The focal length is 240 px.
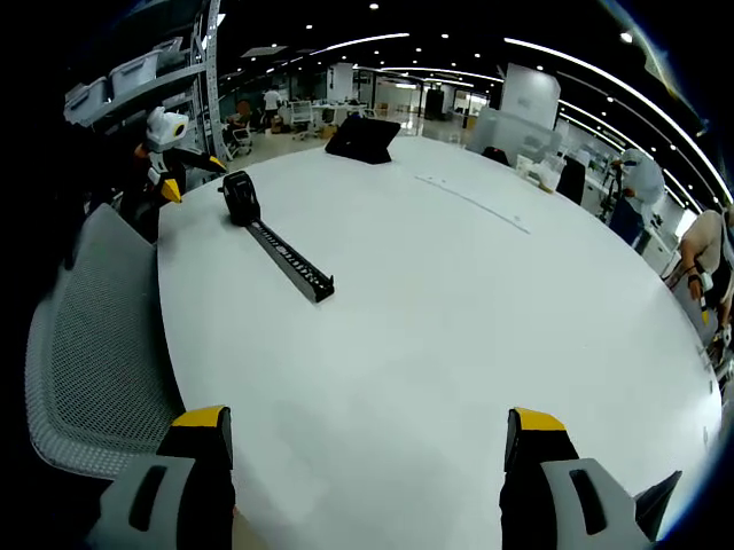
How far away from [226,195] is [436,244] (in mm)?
365

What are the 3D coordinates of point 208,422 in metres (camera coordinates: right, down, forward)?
(-0.073, 0.060, 0.080)

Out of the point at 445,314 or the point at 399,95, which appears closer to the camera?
the point at 445,314

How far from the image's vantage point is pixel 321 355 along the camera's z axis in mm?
210

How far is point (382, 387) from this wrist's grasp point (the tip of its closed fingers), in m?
0.069

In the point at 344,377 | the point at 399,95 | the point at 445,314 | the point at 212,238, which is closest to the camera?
the point at 344,377

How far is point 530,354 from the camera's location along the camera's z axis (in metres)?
0.210

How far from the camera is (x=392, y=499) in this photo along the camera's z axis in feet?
0.421

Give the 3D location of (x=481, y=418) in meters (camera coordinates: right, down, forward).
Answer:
(0.094, 0.109, 0.170)

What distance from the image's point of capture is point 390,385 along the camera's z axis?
19.3 cm

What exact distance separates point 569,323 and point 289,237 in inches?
15.95

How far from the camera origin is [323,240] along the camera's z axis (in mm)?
327

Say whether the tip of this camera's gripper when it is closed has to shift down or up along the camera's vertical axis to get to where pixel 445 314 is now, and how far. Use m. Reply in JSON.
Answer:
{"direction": "up", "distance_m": 0.037}

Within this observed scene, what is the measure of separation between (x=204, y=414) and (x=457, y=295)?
0.257m

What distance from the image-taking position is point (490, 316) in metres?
0.244

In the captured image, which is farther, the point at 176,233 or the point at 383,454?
the point at 176,233

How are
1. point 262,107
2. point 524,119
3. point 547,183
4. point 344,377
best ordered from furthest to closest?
point 262,107
point 524,119
point 547,183
point 344,377

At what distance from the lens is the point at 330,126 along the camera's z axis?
12.108 ft

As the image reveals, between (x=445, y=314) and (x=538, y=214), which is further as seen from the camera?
(x=538, y=214)

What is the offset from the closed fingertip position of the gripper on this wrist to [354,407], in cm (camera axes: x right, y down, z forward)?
(-1.6, 3.2, 5.4)

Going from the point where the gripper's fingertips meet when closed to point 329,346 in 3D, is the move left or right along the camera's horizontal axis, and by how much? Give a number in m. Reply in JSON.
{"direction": "left", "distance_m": 0.041}

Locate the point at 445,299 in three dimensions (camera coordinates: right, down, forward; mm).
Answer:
(83, 10, 259)

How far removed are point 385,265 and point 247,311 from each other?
0.170m

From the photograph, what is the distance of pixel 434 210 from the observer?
15.75 inches

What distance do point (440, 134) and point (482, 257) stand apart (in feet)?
15.865

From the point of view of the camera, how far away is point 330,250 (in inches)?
12.25

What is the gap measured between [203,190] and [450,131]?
5322mm
